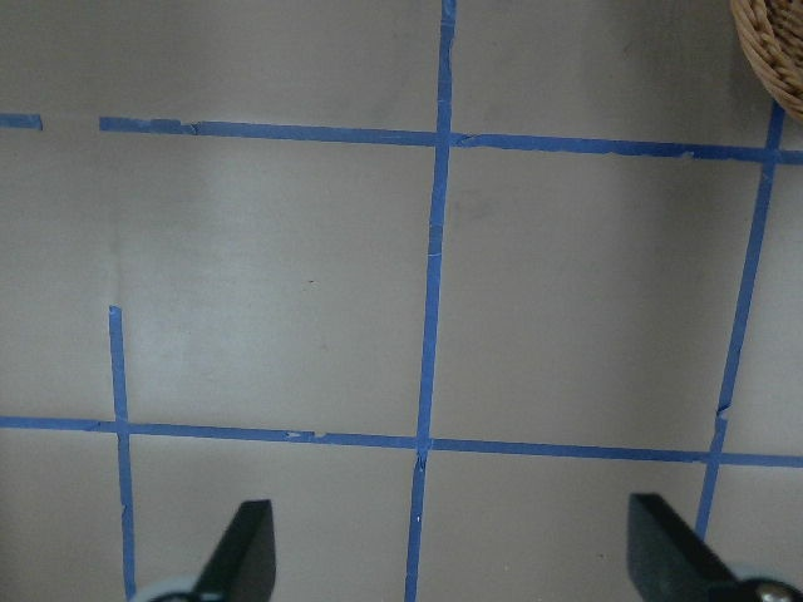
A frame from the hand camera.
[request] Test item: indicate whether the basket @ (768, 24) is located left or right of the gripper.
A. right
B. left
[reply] A
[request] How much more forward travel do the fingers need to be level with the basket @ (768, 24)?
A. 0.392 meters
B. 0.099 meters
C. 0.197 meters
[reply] C
